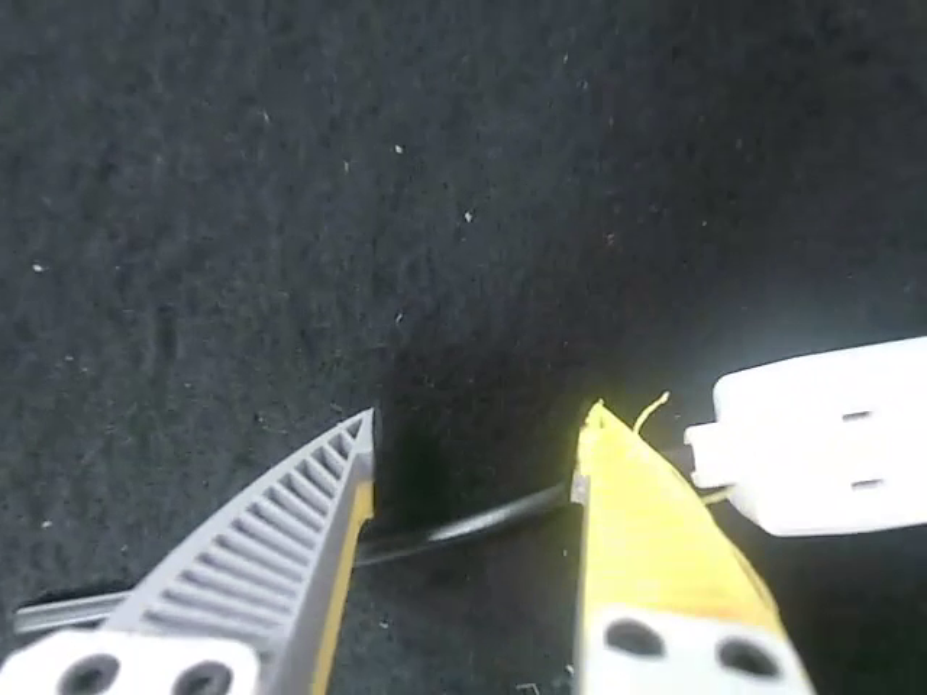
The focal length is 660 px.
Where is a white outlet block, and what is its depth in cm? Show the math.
Location: (826, 436)
Edges: (800, 356), (825, 534)
Span in the image = √((825 - 800)² + (534 - 356)²) = 180 px
Physical span ≈ 3.1 cm
Depth = focal length · physical span / span in the image = 660 · 3.1 / 180 = 11.4 cm
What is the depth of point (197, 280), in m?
0.130
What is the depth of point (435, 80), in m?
0.132
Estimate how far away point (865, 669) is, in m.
0.135
